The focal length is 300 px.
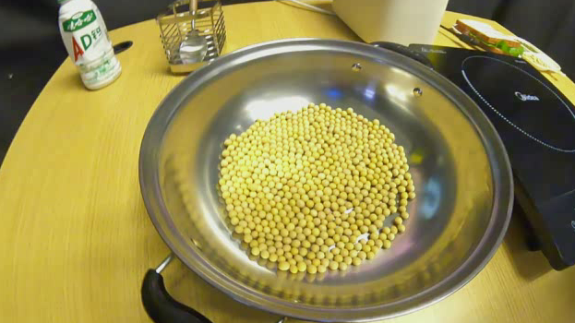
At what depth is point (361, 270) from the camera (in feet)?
0.606

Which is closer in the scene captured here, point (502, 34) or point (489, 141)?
point (489, 141)

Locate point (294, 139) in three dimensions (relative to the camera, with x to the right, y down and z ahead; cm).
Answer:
(0.6, -2.2, 26.1)

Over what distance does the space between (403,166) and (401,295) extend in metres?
0.135

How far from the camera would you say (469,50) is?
1.126ft

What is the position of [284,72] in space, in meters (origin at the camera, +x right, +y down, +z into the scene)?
(-0.004, -0.097, 0.271)

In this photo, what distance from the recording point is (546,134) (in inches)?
9.49

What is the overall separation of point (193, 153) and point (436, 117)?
21.1 cm

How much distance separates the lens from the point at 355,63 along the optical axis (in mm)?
267

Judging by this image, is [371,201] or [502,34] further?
[502,34]

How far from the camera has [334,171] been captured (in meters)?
0.242

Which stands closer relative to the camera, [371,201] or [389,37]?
[371,201]

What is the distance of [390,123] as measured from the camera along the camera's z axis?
267mm

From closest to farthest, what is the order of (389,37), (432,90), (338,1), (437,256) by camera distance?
(437,256), (432,90), (389,37), (338,1)

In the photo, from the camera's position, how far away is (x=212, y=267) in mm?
145

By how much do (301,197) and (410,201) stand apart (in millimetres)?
89

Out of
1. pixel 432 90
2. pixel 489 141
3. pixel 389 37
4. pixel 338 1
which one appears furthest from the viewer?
pixel 338 1

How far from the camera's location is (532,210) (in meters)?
0.184

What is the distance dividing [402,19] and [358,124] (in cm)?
23.1

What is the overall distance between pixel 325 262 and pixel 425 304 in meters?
0.082

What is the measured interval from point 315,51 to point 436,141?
146 millimetres

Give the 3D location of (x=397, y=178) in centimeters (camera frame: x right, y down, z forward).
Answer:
(9.2, 1.5, 23.6)

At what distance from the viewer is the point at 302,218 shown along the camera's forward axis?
8.44 inches
